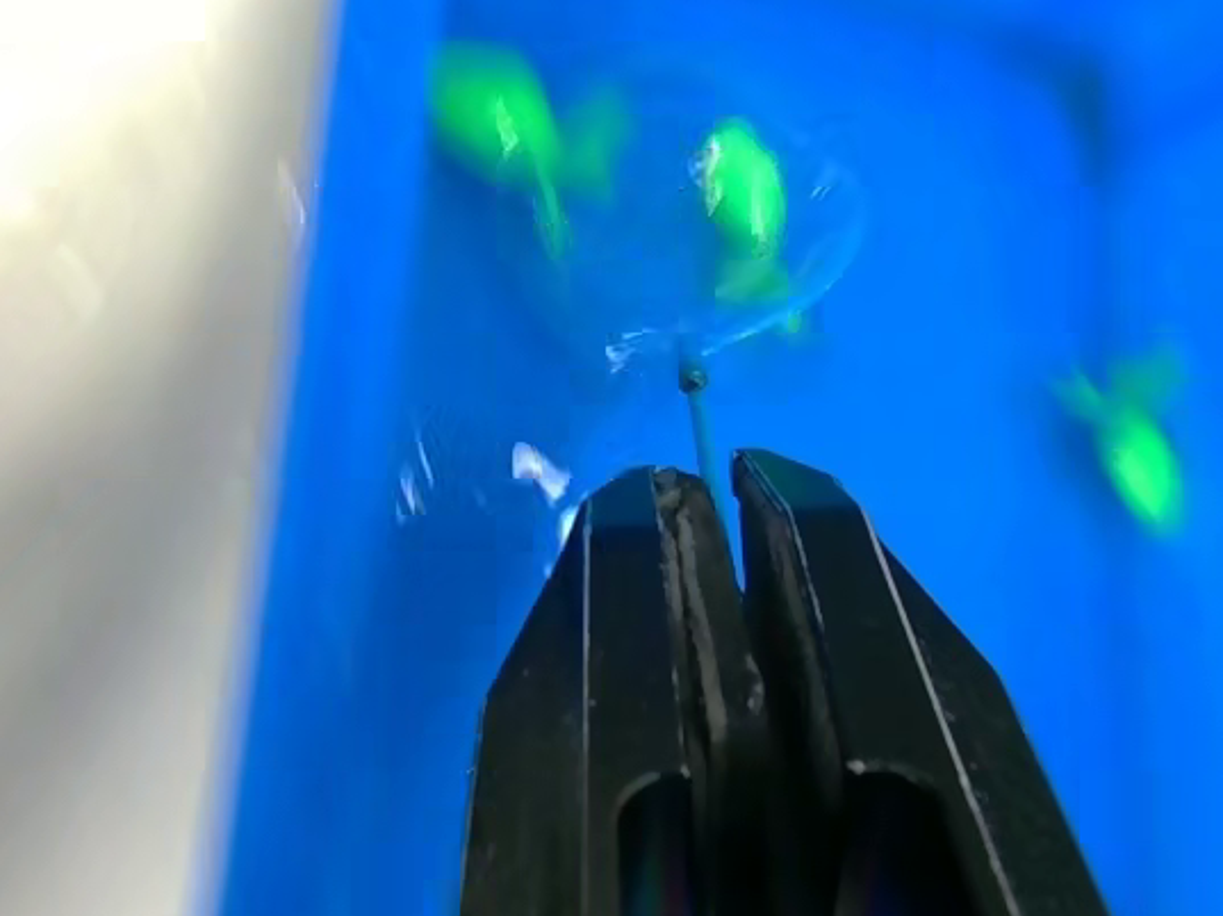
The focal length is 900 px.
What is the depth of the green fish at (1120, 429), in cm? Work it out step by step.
True size ≈ 2.8 cm
Edge pixels: (1115, 373), (1128, 507)
Size in the image = √((1128 − 1115)² + (507 − 373)²) = 135 px
Depth = focal length × true size / size in the image = 900 × 2.8 / 135 = 18.7 cm
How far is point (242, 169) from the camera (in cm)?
14.9
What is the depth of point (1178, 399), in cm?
17.8
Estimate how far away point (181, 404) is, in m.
0.141
